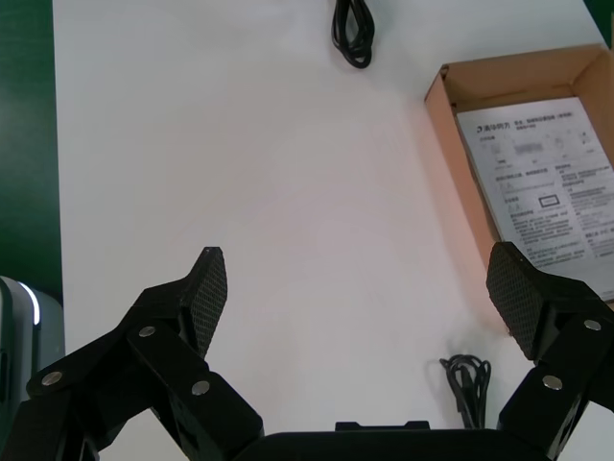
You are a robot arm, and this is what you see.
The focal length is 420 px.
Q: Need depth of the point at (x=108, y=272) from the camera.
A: 35 cm
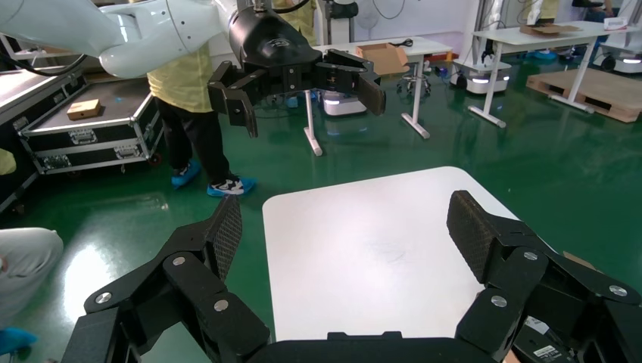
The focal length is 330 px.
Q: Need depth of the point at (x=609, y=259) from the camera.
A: 168 cm
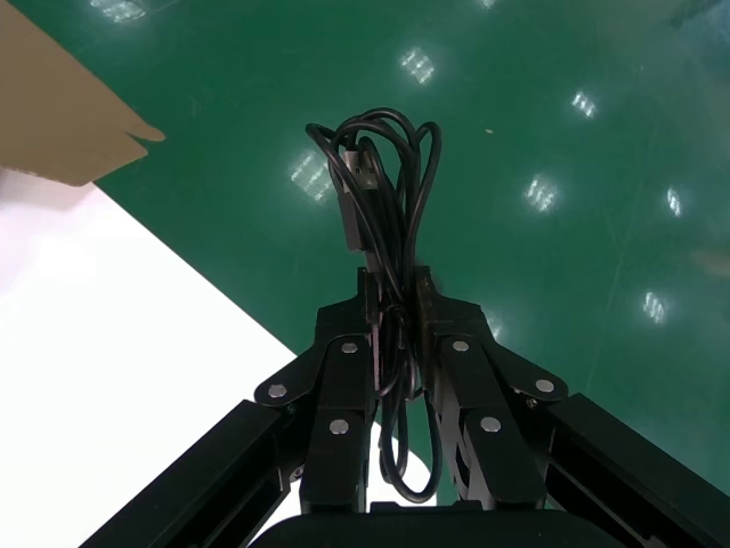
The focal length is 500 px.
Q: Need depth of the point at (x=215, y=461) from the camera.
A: 8 cm
